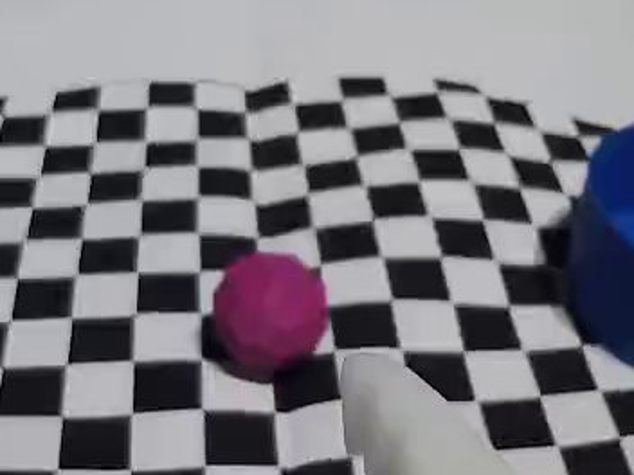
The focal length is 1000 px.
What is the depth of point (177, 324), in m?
0.30
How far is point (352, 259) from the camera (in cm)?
32.4
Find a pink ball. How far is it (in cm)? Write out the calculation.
Location: (269, 297)
Opposite edges: (271, 254), (271, 373)
Size in pixels = 373 - 254 = 119 px
Actual size ≈ 3.4 cm
Depth = focal length * actual size / size in pixels = 1000 * 3.4 / 119 = 28.6 cm
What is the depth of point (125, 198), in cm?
35.6
